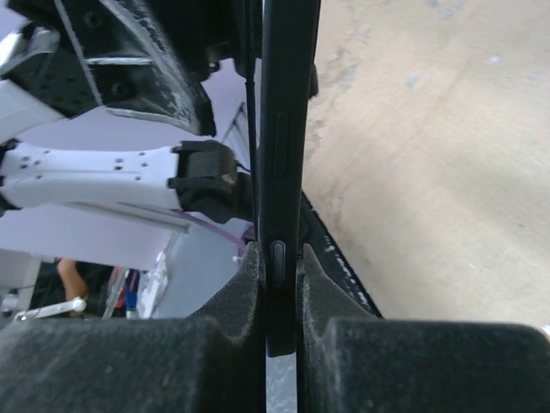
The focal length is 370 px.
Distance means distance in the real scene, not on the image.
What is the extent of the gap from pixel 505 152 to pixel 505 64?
7.5cm

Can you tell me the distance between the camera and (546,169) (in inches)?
9.60

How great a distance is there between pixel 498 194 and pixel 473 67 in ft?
0.387

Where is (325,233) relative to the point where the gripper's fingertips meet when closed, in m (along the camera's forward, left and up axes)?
(0.280, -0.055, -0.014)

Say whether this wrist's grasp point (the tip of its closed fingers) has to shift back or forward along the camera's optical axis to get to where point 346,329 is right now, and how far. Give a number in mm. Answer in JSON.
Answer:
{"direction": "back", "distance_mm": 115}

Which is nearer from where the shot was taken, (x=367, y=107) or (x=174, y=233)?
(x=367, y=107)

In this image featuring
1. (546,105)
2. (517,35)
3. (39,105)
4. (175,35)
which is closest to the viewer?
(175,35)

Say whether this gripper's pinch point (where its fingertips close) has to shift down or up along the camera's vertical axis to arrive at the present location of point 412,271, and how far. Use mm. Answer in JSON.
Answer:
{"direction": "down", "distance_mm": 38}

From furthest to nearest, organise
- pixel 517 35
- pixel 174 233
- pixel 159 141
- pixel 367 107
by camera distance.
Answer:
1. pixel 174 233
2. pixel 159 141
3. pixel 367 107
4. pixel 517 35

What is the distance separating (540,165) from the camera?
0.248 m

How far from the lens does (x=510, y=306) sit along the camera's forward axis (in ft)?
0.797

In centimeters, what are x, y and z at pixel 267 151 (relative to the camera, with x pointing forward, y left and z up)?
(9.4, 0.2, 1.4)

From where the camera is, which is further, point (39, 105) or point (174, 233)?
point (174, 233)

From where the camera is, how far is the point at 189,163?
44.7 cm

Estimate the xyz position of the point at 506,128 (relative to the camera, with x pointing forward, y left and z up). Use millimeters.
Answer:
(274, -175, 59)

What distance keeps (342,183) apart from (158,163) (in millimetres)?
215

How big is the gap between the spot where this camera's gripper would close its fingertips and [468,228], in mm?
197

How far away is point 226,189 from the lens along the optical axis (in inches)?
17.37

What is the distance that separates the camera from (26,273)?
1.099 m

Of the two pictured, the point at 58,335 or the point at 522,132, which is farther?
the point at 522,132

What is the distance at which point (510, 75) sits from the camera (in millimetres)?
282

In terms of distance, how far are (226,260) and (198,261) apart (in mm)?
121

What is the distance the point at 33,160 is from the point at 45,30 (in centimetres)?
21.4

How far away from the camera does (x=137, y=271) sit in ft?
3.802

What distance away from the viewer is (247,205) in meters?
0.484

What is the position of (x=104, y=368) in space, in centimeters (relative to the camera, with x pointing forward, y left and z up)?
(3.2, 1.5, -1.4)

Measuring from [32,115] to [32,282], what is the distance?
0.981 m
